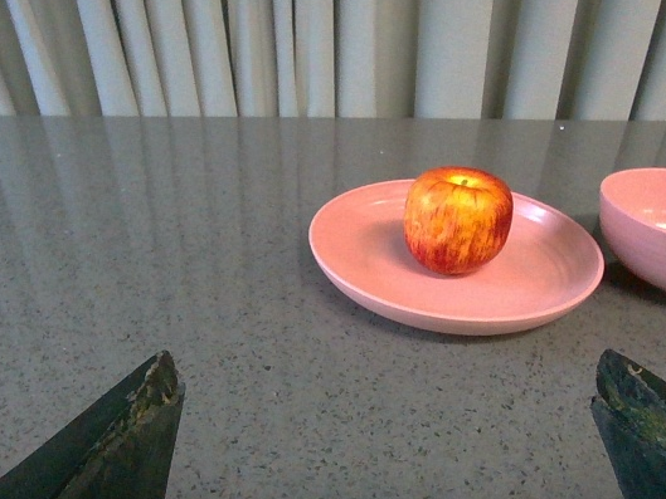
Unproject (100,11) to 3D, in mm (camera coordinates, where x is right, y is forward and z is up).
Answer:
(-301, 645, 307)

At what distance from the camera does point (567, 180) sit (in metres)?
0.52

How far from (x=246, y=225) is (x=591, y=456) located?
0.29 m

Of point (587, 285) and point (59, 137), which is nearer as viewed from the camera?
point (587, 285)

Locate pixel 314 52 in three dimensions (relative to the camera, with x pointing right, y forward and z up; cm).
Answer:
(-2.5, 66.8, 26.3)

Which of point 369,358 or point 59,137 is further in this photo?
point 59,137

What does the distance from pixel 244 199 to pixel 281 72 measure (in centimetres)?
29.6

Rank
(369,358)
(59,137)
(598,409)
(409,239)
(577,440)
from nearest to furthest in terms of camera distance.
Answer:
1. (598,409)
2. (577,440)
3. (369,358)
4. (409,239)
5. (59,137)

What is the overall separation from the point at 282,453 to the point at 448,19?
1.991ft

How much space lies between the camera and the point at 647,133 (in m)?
0.66

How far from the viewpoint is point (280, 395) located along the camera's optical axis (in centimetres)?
25.0

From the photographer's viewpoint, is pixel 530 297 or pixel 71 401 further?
pixel 530 297

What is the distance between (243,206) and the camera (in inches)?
17.69

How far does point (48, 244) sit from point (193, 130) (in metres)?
0.31

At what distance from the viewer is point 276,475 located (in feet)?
0.69

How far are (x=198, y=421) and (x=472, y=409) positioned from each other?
13.1 cm

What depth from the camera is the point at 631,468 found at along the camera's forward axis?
87 mm

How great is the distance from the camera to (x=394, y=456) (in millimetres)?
218

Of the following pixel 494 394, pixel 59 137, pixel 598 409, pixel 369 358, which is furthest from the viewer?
pixel 59 137

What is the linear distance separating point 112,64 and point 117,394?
710 millimetres

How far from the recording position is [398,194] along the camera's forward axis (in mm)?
422

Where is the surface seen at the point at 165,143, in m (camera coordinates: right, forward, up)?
(-0.202, 0.606, 0.128)

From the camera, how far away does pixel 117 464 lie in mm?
76
